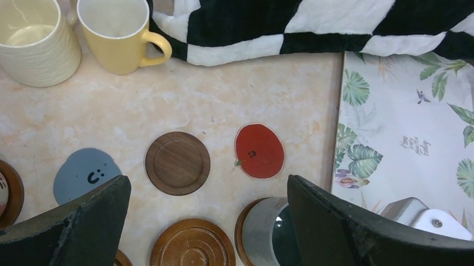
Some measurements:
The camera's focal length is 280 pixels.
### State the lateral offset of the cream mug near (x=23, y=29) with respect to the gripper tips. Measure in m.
Left 0.257 m

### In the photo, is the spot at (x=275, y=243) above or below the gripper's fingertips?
Below

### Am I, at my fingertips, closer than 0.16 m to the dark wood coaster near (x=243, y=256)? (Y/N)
N

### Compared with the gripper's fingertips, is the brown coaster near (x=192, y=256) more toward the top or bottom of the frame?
Bottom

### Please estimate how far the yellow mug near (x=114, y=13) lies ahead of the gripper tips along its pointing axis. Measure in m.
0.275 m

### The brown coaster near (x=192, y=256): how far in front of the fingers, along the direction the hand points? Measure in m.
0.035 m

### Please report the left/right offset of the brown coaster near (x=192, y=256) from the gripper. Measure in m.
Left 0.019 m

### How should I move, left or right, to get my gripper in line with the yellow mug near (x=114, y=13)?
Left

